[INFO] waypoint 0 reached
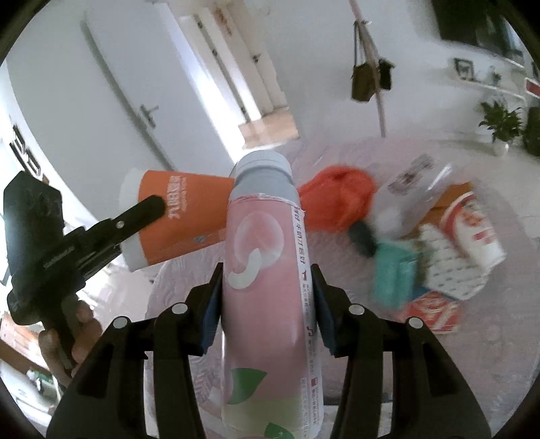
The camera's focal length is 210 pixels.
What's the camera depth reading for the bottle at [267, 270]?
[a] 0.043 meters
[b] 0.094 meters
[b]
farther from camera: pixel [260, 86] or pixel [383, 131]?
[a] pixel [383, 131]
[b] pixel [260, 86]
[b]
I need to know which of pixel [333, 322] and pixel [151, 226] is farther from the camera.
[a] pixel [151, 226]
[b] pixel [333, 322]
[a]
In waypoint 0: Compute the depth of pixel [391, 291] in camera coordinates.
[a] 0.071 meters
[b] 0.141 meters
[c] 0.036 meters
[b]
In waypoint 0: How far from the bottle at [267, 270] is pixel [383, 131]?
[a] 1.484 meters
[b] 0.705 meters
[a]
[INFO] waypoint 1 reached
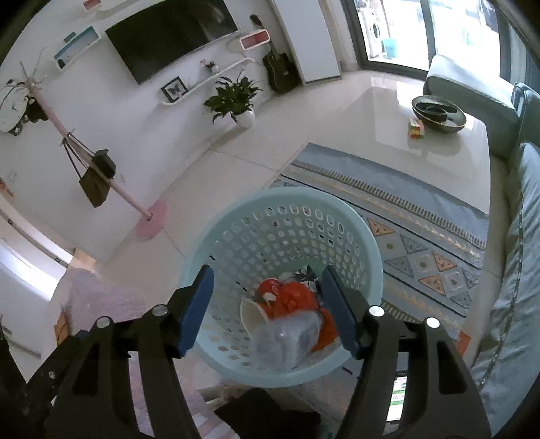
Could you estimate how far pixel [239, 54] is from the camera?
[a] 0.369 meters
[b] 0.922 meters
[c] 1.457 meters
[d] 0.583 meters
[c]
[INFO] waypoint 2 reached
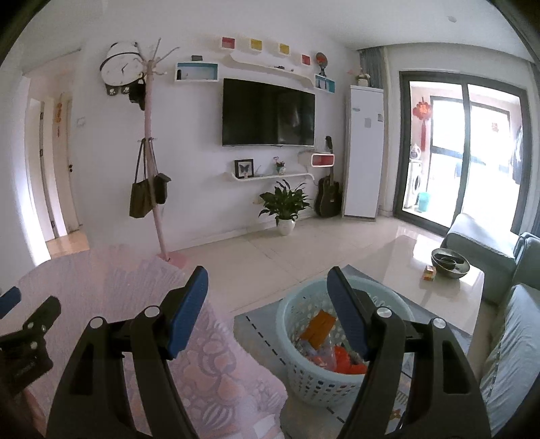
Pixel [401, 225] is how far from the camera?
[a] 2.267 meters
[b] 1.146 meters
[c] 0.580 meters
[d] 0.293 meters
[a]
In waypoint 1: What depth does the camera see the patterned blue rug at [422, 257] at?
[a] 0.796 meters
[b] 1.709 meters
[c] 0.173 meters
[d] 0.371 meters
[d]
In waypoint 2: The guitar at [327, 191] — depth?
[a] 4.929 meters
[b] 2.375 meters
[b]
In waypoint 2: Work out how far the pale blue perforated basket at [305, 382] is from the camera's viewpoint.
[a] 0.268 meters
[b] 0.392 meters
[a]
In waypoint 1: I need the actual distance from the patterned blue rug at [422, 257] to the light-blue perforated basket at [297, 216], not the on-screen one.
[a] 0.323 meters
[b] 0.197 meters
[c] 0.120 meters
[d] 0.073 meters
[a]
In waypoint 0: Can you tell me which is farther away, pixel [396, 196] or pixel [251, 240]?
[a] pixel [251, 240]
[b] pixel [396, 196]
[b]
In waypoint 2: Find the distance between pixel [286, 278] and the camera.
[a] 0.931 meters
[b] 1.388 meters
[b]
